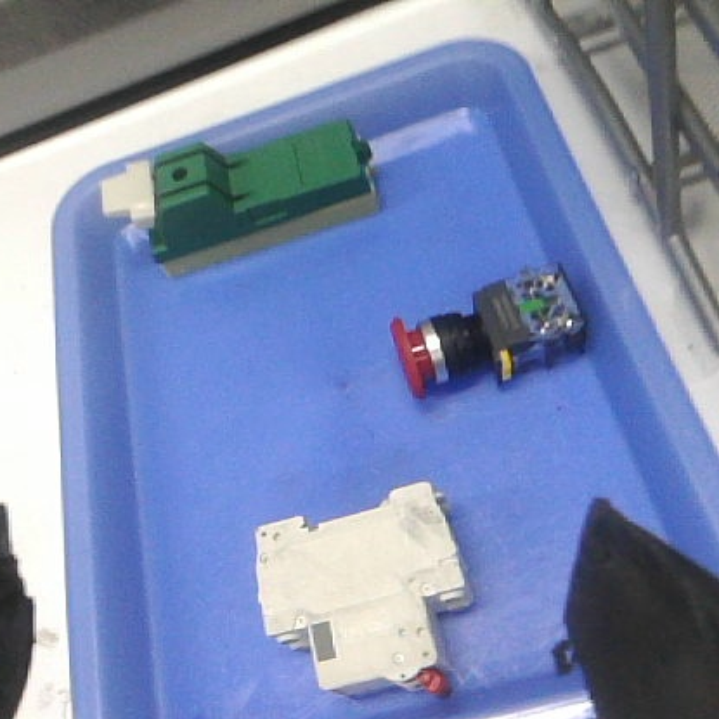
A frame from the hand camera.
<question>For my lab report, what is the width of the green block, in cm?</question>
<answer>4.7</answer>
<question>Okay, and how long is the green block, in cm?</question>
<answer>11.0</answer>
